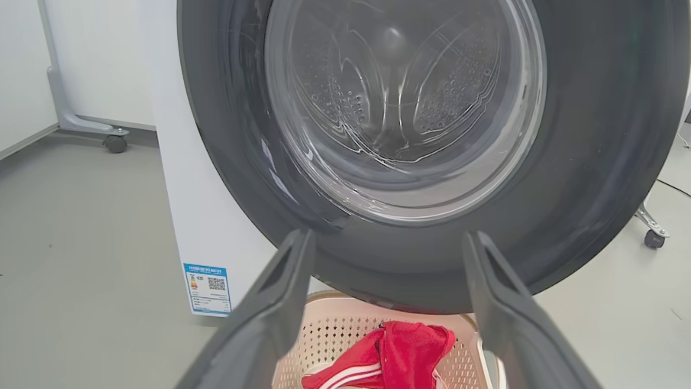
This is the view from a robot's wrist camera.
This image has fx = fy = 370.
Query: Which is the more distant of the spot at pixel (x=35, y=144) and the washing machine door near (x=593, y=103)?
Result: The spot at pixel (x=35, y=144)
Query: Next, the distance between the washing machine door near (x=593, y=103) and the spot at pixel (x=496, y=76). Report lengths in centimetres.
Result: 16.1 centimetres
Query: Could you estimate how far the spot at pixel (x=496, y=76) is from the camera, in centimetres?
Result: 40.7 centimetres
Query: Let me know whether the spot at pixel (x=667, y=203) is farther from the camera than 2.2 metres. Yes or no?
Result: No
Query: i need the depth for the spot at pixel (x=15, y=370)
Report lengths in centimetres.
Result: 56.7 centimetres
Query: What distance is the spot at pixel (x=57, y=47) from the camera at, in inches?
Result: 42.2 inches
